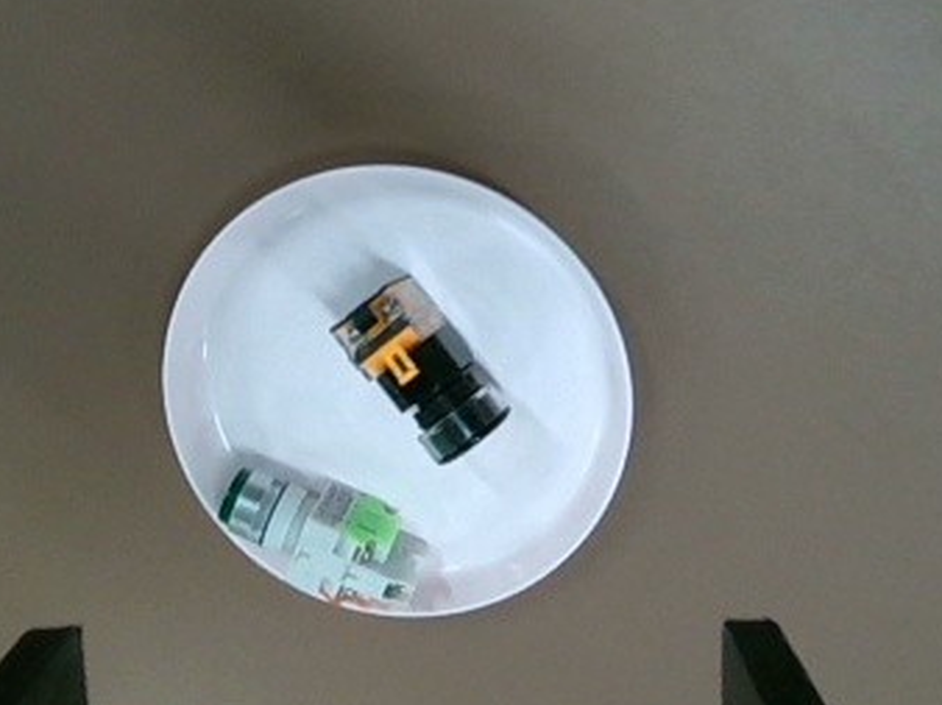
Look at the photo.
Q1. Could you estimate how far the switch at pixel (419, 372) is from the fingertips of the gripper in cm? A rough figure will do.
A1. 23

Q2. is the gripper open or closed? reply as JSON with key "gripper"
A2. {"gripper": "open"}

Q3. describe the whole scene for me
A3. A round white plate sits on a plain brownish surface with two push-button style electrical parts on it. One is mostly black with an orange piece, the other is white and silver with green parts and lies against the rim. Two dark gripper fingers show at the bottom corners.

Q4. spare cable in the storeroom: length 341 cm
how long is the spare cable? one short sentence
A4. The spare cable is 341 cm long.

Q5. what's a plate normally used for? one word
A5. Serving

